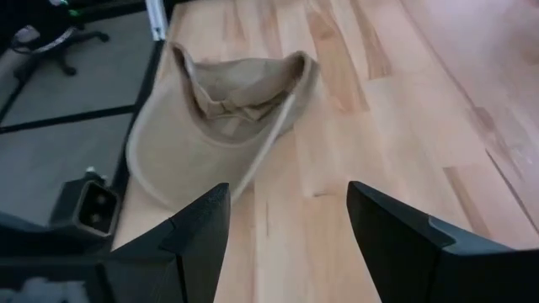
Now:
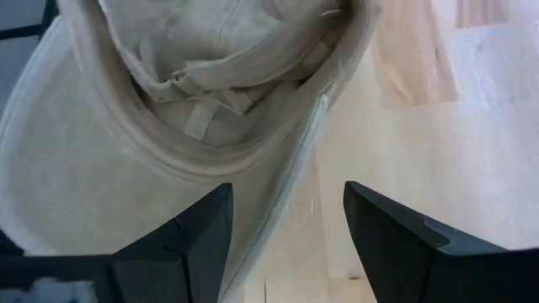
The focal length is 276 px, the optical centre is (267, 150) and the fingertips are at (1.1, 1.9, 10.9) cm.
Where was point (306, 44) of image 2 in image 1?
[285, 79]
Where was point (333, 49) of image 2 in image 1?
[297, 80]
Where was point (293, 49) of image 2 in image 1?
[278, 82]
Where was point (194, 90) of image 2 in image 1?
[231, 107]
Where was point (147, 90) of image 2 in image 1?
[205, 109]
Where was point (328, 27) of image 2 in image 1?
[294, 72]
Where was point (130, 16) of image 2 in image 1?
[198, 75]
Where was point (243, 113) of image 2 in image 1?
[257, 120]
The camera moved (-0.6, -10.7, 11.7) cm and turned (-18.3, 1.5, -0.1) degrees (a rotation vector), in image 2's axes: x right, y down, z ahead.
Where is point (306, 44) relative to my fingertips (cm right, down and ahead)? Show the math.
In image 1: (285, 79)
Lens distortion: small
Without the rotation = (285, 79) rotated by (18.3, -1.5, 0.1) degrees = (280, -27)
Disparity in y = -27 - 44 = -71 px
Pixels from centre = -27 - 150 = -177 px
Depth = (focal length × move down - pixels from centre × move ahead) / disparity = (276 × (-10.7) - (-177) × 11.7) / (-71) = (-2953.2 - (-2070.9)) / (-71) = -882.3 / (-71) = 12.4 cm
Right of the camera = (x - centre x) × depth / focal length = (306 - 267) × 12.4 / 276 = 1.8 cm
Down from the camera = (y - centre y) × depth / focal length = (44 - 150) × 12.4 / 276 = -4.8 cm
Offset = (right, down, depth) - fingertips = (1.8, -4.8, 12.4) - (1.1, 1.9, 10.9) = (0.7, -6.7, 1.5) cm
If I closed now, would that point be between the fingertips? no
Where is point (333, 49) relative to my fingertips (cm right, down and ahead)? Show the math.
In image 1: (297, 80)
Lens distortion: small
Without the rotation = (297, 80) rotated by (18.3, -1.5, 0.1) degrees = (294, -26)
Disparity in y = -26 - 49 = -75 px
Pixels from centre = -26 - 150 = -176 px
Depth = (focal length × move down - pixels from centre × move ahead) / disparity = (276 × (-10.7) - (-176) × 11.7) / (-75) = (-2953.2 - (-2059.2)) / (-75) = -894 / (-75) = 11.9 cm
Right of the camera = (x - centre x) × depth / focal length = (333 - 267) × 11.9 / 276 = 2.8 cm
Down from the camera = (y - centre y) × depth / focal length = (49 - 150) × 11.9 / 276 = -4.4 cm
Offset = (right, down, depth) - fingertips = (2.8, -4.4, 11.9) - (1.1, 1.9, 10.9) = (1.7, -6.3, 1.0) cm
If I closed now, would that point be between the fingertips? no
